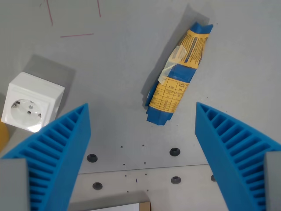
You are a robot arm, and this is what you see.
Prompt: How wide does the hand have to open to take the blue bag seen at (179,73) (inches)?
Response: 1.6 inches

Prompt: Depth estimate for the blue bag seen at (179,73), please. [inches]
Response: 14.2 inches

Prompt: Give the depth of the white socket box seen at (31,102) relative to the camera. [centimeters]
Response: 36.6 centimeters

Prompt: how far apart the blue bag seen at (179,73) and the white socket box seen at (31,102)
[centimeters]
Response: 20.5 centimeters

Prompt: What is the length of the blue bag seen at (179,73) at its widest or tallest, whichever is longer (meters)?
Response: 0.147 meters

